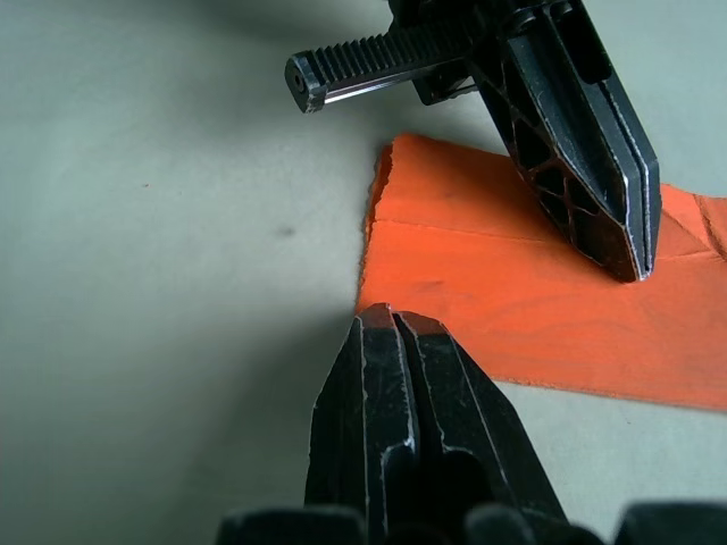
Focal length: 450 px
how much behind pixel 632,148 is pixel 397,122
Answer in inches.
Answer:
1.4 inches
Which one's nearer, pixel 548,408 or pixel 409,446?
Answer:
Pixel 409,446
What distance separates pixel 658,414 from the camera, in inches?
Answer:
4.2 inches
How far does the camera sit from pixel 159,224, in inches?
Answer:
4.6 inches
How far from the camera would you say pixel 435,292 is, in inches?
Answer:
4.6 inches
